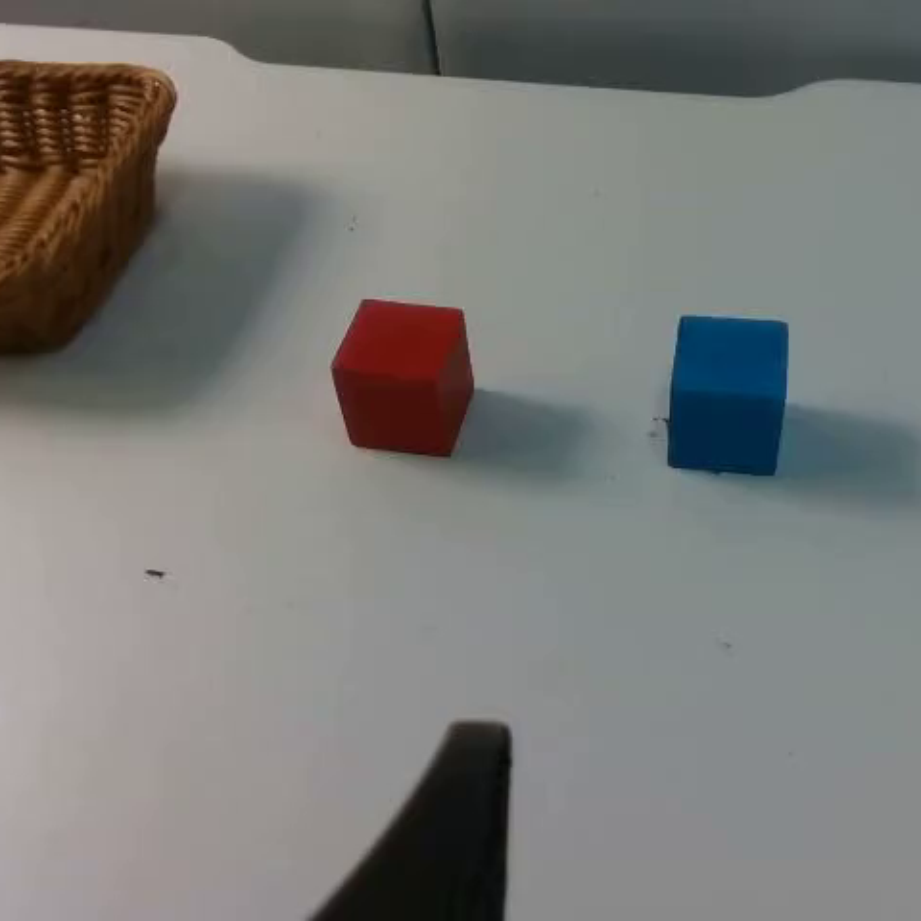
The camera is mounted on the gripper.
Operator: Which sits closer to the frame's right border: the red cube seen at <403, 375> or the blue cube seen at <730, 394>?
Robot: the blue cube
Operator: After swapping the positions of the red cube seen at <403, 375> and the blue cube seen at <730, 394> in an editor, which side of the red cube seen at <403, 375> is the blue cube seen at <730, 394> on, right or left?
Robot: left
